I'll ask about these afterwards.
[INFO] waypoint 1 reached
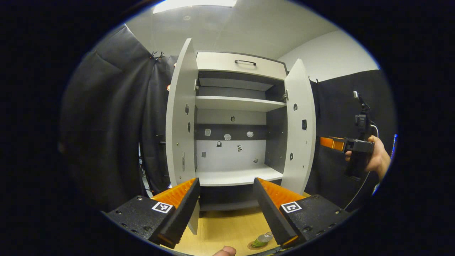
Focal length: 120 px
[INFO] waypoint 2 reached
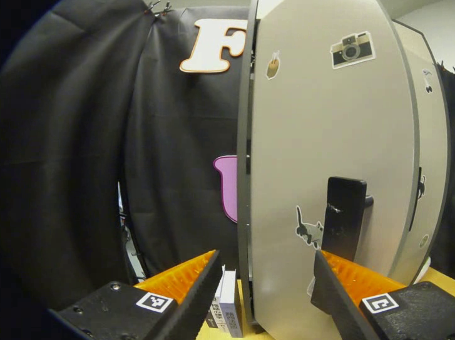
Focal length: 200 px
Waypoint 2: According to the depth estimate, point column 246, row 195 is 318 millimeters from the camera.
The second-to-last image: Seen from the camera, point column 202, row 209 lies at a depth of 454 millimeters.
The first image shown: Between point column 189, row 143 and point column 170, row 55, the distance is 941 millimeters.
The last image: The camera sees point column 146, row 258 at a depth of 685 millimeters.
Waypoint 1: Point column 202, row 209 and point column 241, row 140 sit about 546 millimeters from each other.
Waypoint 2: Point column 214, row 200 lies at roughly 701 millimeters from the camera.
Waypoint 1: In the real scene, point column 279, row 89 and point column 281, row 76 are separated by 96 millimeters, point to point.
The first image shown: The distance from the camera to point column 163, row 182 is 724 millimeters.
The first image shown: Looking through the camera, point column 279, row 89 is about 570 millimeters away.
